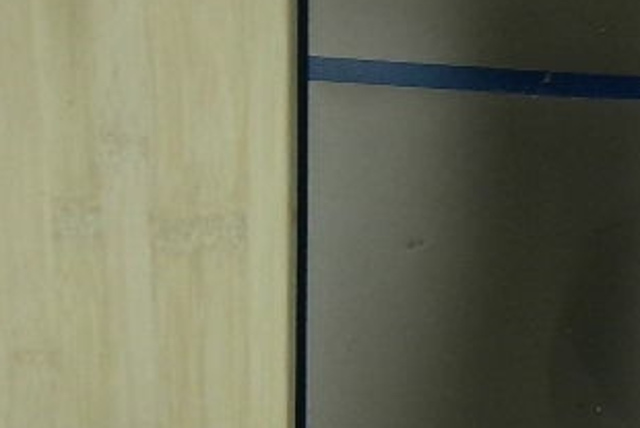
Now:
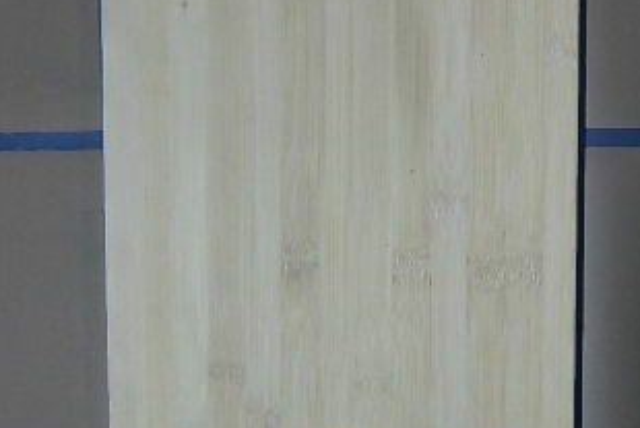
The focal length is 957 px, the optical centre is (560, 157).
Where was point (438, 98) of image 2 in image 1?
[102, 8]
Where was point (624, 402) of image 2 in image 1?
[354, 382]
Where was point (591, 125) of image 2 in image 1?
[315, 52]
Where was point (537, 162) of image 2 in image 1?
[238, 100]
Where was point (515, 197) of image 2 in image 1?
[209, 142]
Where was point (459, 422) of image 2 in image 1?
[147, 404]
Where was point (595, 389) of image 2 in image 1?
[320, 368]
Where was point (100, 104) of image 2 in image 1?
out of view
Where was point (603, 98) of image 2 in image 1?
[331, 19]
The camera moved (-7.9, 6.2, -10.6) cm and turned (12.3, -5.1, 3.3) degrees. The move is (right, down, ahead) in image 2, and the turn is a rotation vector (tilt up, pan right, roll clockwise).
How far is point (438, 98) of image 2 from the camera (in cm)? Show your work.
In image 1: (102, 8)
Lens distortion: small
Without the rotation = (102, 8) rotated by (-12.3, 5.1, -3.3) degrees = (204, 239)
Shift in x = 204 − 438 = -234 px
Pixels from centre = 204 − 560 = -356 px
Depth = (focal length × move right − pixels from centre × move ahead) ÷ shift = (957 × (-7.9) − (-356) × (-10.6)) ÷ (-234) = (-7560.3 − 3773.6) ÷ (-234) = -11333.9 ÷ (-234) = 48.4 cm
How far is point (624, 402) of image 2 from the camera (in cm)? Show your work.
In image 1: (354, 382)
Lens distortion: small
Without the rotation = (354, 382) rotated by (-12.3, 5.1, -3.3) degrees = (449, 619)
Shift in y = 619 − 402 = 217 px
Pixels from centre = 619 − 157 = 462 px
Depth = (focal length × move down − pixels from centre × move ahead) ÷ shift = (957 × 6.2 − 462 × (-10.6)) ÷ 217 = (5933.4 − (-4897.2)) ÷ 217 = 10830.6 ÷ 217 = 49.9 cm
